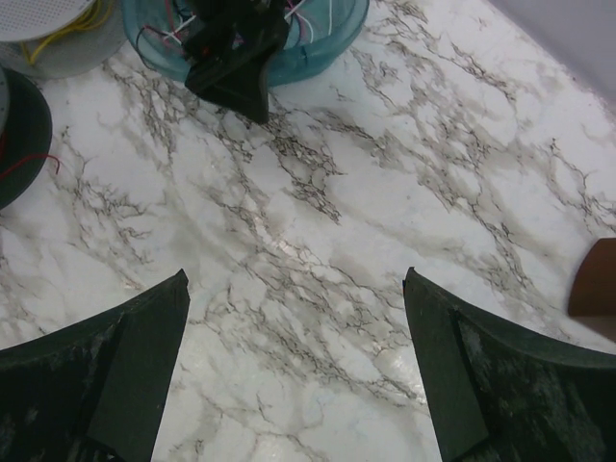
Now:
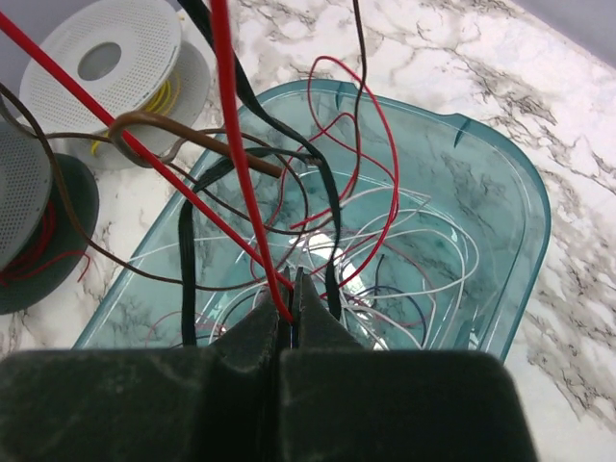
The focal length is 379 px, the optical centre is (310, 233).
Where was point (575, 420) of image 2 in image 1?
[446, 213]
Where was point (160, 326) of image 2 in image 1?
[140, 203]
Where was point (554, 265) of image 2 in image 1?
[431, 120]
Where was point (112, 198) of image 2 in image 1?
[63, 105]
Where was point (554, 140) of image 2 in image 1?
[427, 34]
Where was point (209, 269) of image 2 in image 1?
[175, 154]
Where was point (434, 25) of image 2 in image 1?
out of view
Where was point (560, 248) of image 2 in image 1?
[434, 109]
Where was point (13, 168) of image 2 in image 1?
out of view
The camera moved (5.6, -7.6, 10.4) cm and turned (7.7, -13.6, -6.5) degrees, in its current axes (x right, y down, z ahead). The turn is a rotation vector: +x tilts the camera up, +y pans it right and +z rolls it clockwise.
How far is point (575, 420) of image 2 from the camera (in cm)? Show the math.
Same point in image 1: (446, 213)
Lens distortion: small
With the camera's turn undone = (446, 213) rotated by (-7.7, 13.6, 6.5) degrees = (559, 288)
Parallax in y = 288 - 420 = -132 px
Pixels from centre = 288 - 233 = 55 px
Depth = (focal length * move down - pixels from centre * move ahead) / parallax = (379 * (-7.6) - 55 * 10.4) / (-132) = (-2880.4 - 572) / (-132) = -3452.4 / (-132) = 26.2 cm
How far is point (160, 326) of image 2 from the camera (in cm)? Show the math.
Same point in image 1: (140, 203)
Lens distortion: small
With the camera's turn undone = (140, 203) rotated by (-7.7, 13.6, 6.5) degrees = (241, 242)
Parallax in y = 242 - 326 = -84 px
Pixels from centre = 242 - 233 = 9 px
Depth = (focal length * move down - pixels from centre * move ahead) / parallax = (379 * (-7.6) - 9 * 10.4) / (-84) = (-2880.4 - 93.6) / (-84) = -2974 / (-84) = 35.4 cm
